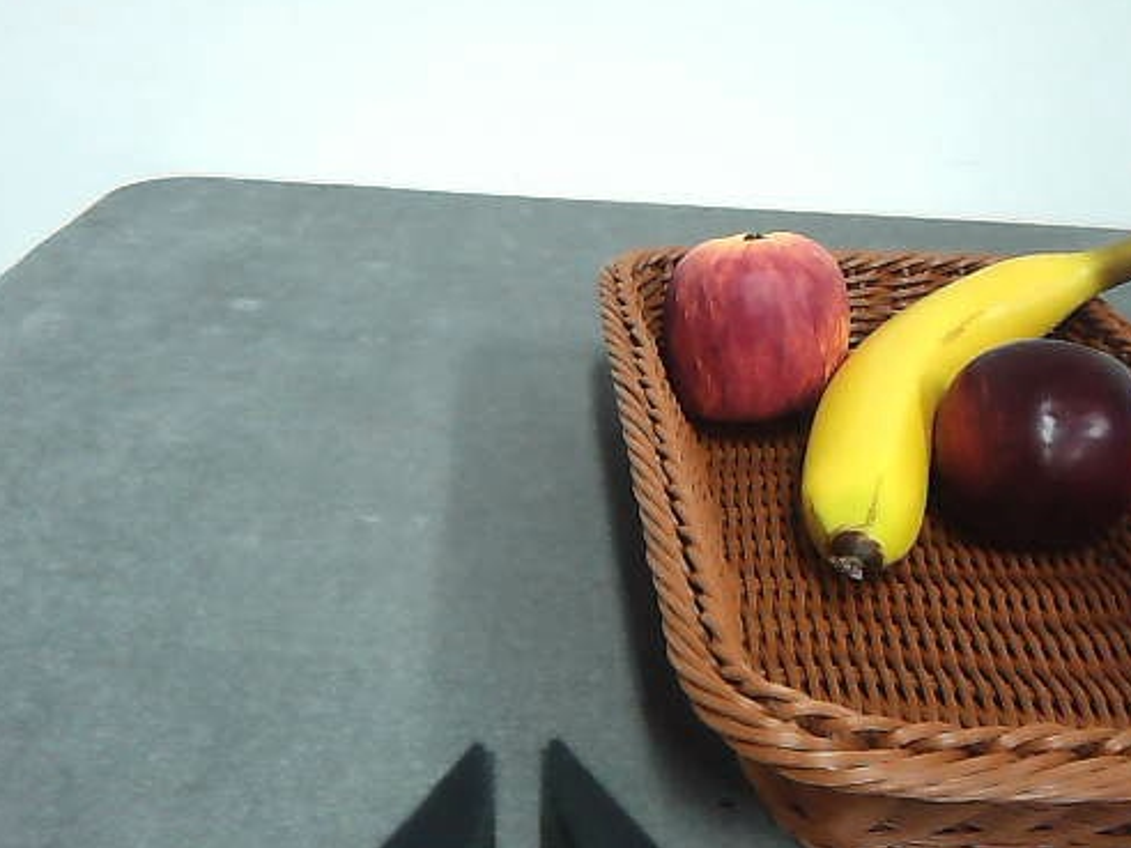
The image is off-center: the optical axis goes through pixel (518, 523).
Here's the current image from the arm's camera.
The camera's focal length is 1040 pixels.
Give three numbers, x, y, z, in centimetres: the position of the banana relative to the camera, with axes x right, y up, z backward. -> [10.8, 1.8, -32.6]
I need the 3D location of the apple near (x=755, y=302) in the camera's coordinate frame (x right, y up, z backward). What is it in centimetres? -> [8.4, 7.8, -37.1]
